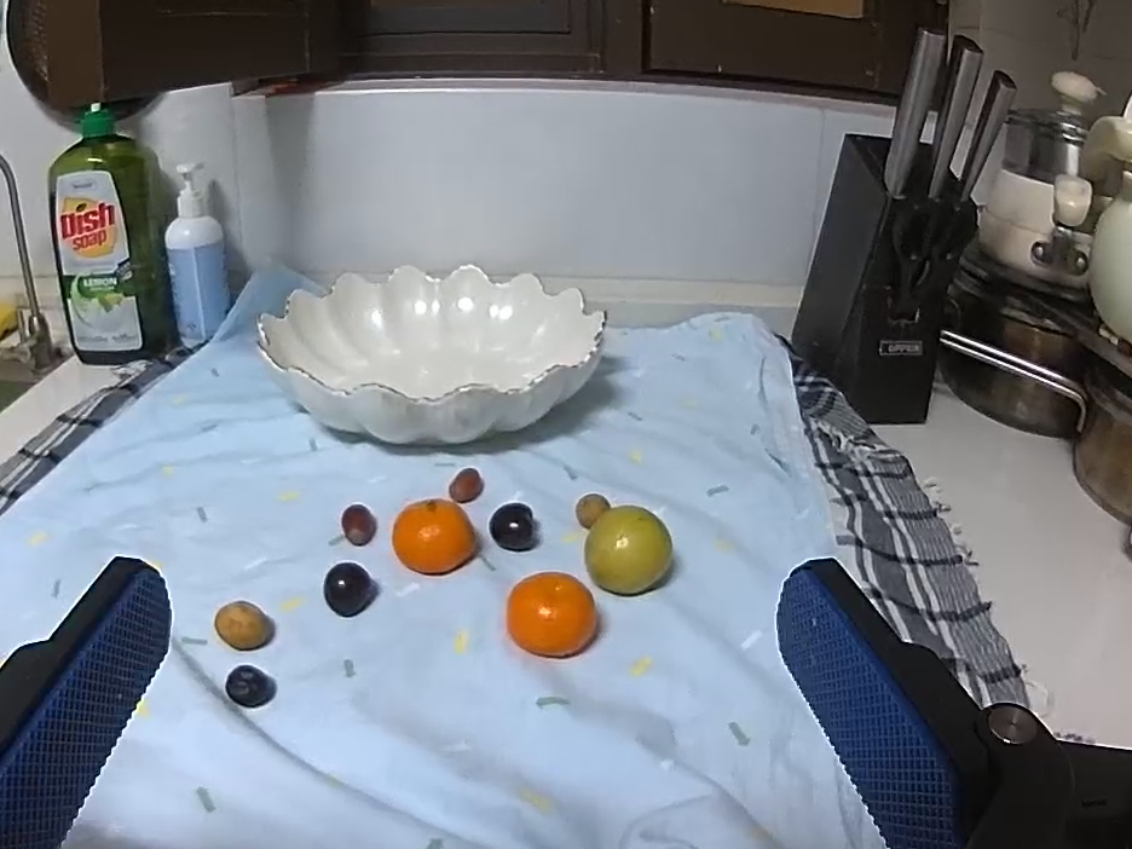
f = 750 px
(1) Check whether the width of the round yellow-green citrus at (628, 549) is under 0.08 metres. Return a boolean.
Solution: true
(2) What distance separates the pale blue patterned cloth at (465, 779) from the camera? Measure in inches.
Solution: It's about 10.8 inches away.
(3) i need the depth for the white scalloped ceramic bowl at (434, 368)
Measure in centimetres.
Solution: The camera is 66.7 centimetres from the white scalloped ceramic bowl at (434, 368).
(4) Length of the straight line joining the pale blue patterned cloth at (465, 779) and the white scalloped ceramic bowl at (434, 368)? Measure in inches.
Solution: Straight line: 16.7 inches.
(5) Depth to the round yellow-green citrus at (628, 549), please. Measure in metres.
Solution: Close to 0.381 metres.
